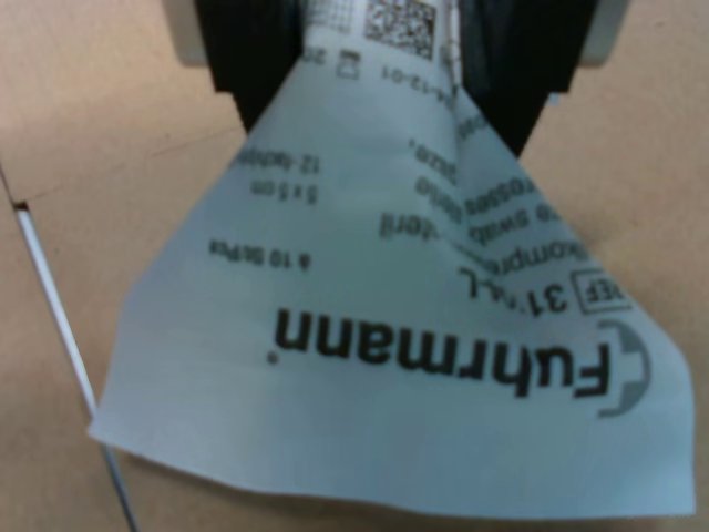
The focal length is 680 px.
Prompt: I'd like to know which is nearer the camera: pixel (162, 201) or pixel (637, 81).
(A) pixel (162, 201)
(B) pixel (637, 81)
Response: (A) pixel (162, 201)

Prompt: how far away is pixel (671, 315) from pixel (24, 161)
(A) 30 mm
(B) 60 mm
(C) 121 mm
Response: (C) 121 mm

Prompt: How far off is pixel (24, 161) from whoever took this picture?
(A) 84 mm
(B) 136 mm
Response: (B) 136 mm

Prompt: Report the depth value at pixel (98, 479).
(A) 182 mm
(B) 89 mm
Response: (B) 89 mm

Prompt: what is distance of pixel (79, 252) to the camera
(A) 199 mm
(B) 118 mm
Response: (B) 118 mm

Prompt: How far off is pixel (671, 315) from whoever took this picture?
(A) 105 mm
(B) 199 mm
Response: (A) 105 mm

